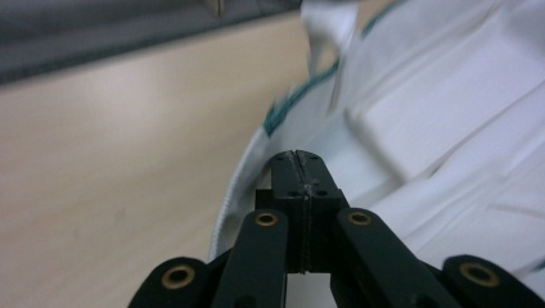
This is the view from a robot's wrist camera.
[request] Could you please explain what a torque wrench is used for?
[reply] A torque wrench is used to tighten a nut or bolt to a specific, controlled amount of turning force.
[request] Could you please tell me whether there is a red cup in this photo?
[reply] No, there is no red cup in view.
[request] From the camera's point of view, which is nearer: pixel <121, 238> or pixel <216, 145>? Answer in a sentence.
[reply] Of pixel <121, 238> and pixel <216, 145>, the lower depth value goes to pixel <121, 238>.
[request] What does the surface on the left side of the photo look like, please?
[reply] It is a smooth, light tan surface that looks like a wooden tabletop.
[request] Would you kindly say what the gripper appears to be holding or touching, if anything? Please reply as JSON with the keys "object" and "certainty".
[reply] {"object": "possibly the edge of a white, fabric-like item with teal trim", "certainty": "unsure; the closed fingertips overlap it in view, but contact is not clear"}
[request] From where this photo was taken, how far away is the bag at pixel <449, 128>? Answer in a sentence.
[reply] From where the picture was taken, the bag at pixel <449, 128> is about 24.9 centimetres away.
